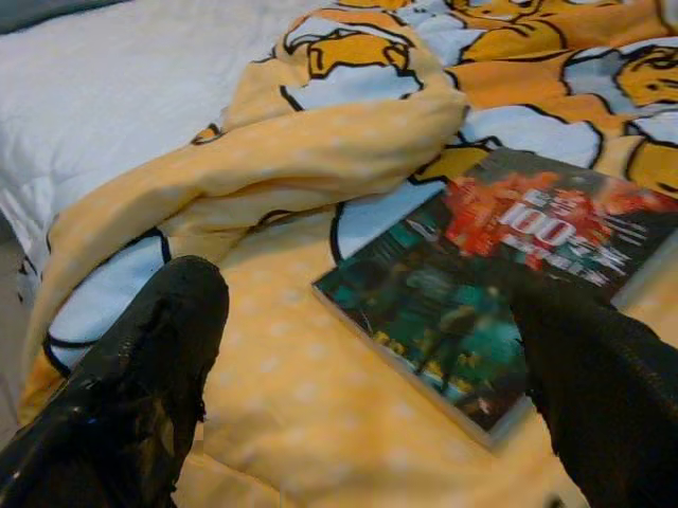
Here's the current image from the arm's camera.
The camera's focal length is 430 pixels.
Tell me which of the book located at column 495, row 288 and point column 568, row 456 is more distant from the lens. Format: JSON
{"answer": "book located at column 495, row 288"}
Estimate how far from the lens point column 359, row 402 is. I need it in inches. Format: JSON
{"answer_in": 8.9}
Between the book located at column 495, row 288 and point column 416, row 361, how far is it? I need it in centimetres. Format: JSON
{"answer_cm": 6.7}
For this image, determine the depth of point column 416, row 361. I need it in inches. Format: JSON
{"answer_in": 9.1}
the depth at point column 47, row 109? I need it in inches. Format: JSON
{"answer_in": 25.1}
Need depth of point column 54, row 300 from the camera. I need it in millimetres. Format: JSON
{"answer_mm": 316}
